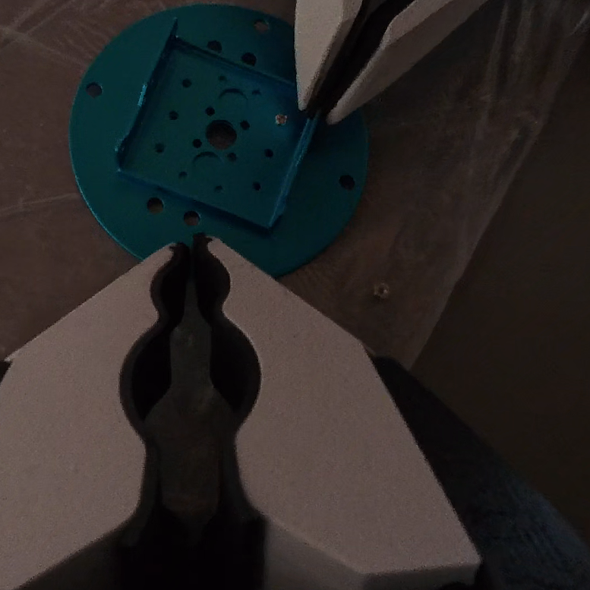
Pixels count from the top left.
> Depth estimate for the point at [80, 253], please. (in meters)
0.146 m
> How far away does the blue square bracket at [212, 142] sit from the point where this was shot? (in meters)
0.164 m
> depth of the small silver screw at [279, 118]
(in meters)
0.167 m
